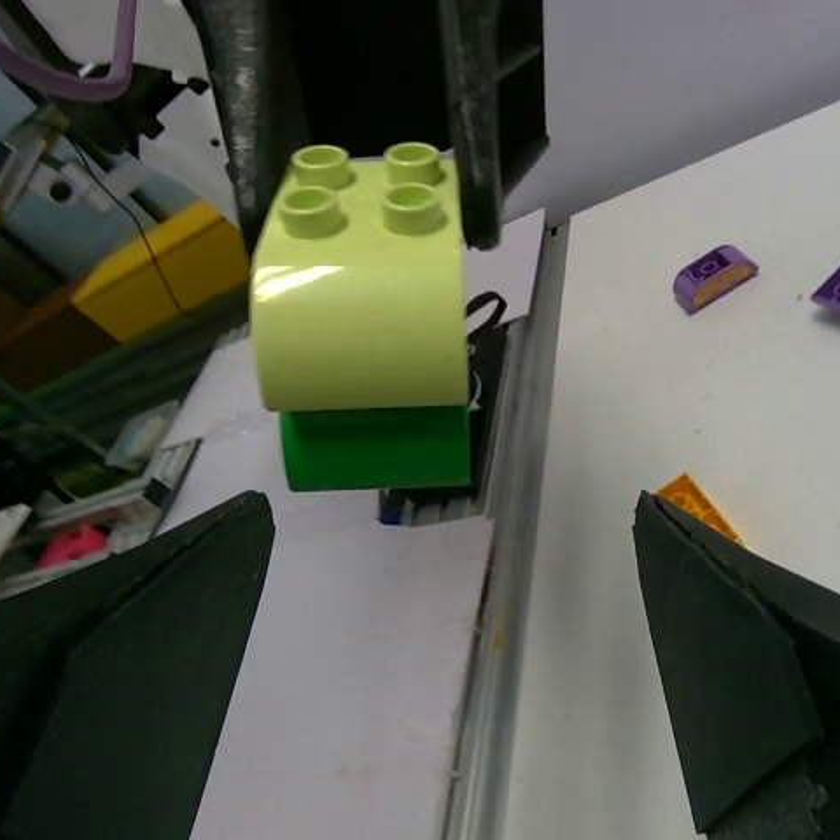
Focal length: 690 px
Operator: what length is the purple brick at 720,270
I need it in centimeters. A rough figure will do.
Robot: Somewhere around 6 centimeters.
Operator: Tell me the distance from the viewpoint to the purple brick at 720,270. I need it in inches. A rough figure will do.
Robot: It's 22 inches away.
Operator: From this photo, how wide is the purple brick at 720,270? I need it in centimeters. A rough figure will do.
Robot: Close to 3 centimeters.
